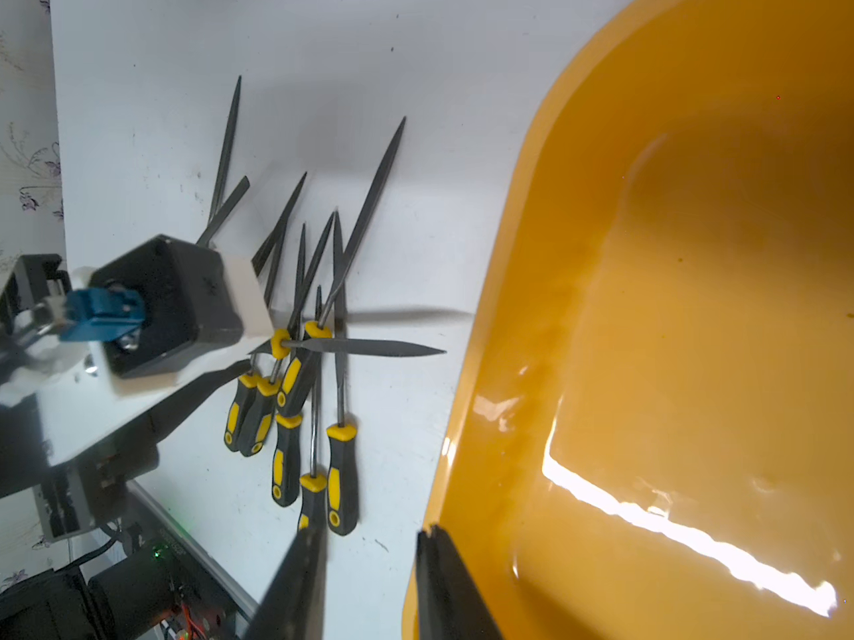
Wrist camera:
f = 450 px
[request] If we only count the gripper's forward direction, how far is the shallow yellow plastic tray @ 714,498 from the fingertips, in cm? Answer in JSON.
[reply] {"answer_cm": 4.8}
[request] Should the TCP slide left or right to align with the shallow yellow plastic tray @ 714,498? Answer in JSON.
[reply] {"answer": "right"}
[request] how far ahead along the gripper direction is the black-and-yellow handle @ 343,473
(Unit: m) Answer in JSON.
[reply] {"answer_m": 0.128}
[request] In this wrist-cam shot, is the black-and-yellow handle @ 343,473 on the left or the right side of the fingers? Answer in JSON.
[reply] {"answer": "left"}
